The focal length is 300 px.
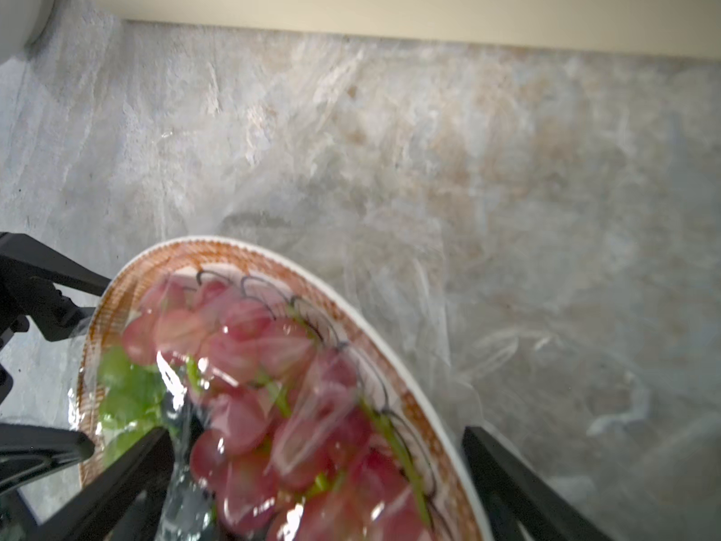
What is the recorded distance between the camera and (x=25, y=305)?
0.153 metres

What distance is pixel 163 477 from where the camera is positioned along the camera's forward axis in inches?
3.05

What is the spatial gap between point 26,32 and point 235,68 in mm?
214

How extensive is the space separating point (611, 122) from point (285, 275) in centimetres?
10.3

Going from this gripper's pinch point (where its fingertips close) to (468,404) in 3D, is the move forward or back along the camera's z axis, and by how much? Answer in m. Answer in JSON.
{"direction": "forward", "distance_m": 0.018}

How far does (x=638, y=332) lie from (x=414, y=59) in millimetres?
107

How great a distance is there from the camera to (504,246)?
107mm

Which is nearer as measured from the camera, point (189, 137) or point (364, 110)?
point (364, 110)

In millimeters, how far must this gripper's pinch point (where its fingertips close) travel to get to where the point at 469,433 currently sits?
46

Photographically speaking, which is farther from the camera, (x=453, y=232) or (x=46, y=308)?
(x=46, y=308)

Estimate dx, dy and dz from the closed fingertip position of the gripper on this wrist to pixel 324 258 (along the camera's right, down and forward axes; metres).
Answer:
(-0.005, -0.055, 0.037)

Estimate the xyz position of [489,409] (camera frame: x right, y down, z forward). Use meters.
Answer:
(0.043, 0.045, 0.111)

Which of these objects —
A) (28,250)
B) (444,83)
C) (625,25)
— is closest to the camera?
(625,25)

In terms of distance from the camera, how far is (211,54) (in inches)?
5.88

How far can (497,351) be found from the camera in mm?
109

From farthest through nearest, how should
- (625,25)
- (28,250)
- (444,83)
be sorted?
(28,250)
(444,83)
(625,25)

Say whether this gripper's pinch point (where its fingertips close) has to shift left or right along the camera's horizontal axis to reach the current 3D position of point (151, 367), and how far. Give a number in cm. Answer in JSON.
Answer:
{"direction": "left", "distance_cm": 7.3}

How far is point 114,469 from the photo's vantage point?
0.210 ft

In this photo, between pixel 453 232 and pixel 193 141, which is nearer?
pixel 453 232

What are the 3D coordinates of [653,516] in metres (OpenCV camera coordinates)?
(0.082, 0.065, 0.097)

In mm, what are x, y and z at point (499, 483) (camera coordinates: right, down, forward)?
(36, 53, 87)

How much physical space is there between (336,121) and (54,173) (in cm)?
25.7

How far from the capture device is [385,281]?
12.2 cm

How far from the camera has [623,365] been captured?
0.098 m

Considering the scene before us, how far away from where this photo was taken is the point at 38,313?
0.514 feet

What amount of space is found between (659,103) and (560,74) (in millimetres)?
25

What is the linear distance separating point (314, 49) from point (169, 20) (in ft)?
0.327
